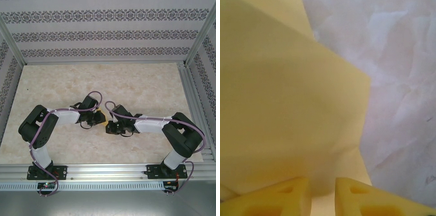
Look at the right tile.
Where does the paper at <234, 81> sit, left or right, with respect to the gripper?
Left.

